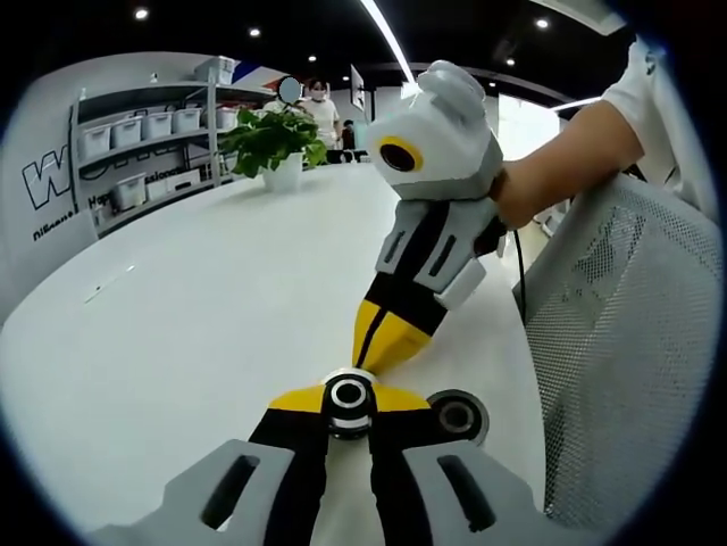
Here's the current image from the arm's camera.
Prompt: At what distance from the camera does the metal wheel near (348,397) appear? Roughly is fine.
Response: Roughly 12 cm.

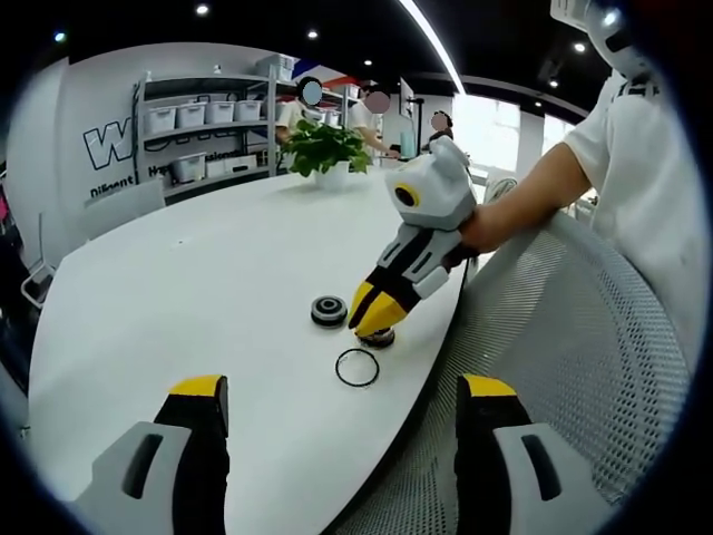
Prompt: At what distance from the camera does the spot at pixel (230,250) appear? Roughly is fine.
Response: Roughly 44 cm.

